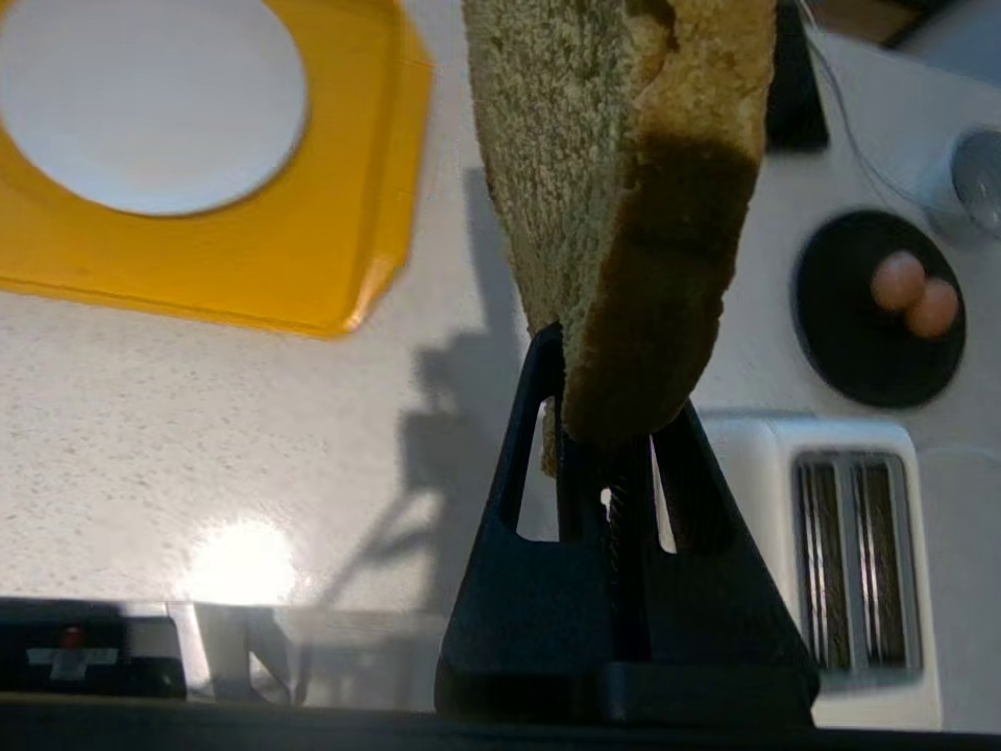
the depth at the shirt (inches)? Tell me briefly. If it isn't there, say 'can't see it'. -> can't see it
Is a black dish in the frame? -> Yes
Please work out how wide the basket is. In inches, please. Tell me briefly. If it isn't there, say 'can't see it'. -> can't see it
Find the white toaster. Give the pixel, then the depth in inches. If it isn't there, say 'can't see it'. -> x=850, y=553, 16.7 inches
